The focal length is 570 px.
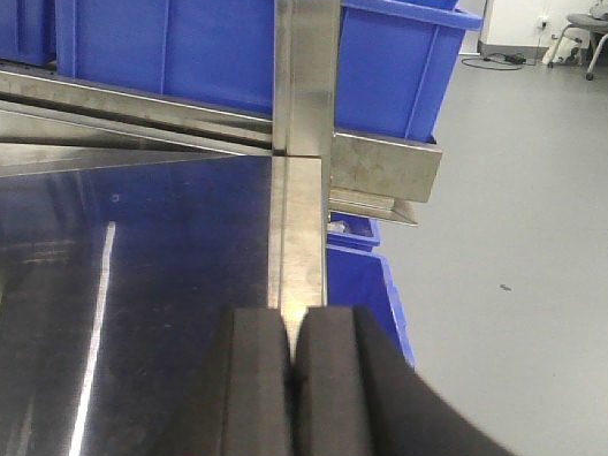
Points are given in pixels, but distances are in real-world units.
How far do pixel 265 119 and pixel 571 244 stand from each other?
5.888ft

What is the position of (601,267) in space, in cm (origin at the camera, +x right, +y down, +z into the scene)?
(100.8, 13.2, 197.8)

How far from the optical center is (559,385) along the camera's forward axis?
1.301 meters

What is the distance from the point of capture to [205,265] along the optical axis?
42.3 centimetres

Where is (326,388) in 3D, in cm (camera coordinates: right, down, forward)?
(0.4, 2.6, 9.3)

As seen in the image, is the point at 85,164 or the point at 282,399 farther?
the point at 85,164

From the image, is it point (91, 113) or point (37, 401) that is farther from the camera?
point (91, 113)

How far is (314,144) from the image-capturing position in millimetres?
605

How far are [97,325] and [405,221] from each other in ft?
1.444

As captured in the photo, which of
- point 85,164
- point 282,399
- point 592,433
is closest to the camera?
point 282,399

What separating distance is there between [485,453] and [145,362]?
0.295 meters

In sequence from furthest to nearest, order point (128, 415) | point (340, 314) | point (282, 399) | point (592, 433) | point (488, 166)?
1. point (488, 166)
2. point (592, 433)
3. point (128, 415)
4. point (340, 314)
5. point (282, 399)

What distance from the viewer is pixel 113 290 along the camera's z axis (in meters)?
0.392

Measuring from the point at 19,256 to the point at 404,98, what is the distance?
41.5 centimetres

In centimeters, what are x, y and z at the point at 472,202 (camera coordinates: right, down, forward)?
(67.4, -10.5, 229.4)

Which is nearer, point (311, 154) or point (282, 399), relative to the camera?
point (282, 399)

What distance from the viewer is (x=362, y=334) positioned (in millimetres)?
105

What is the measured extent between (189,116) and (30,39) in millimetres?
222

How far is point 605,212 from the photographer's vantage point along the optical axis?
2.393 meters

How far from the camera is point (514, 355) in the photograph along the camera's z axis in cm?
138.5

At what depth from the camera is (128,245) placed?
43.8cm

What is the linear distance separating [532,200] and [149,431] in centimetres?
235.0

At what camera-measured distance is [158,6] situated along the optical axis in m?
0.593
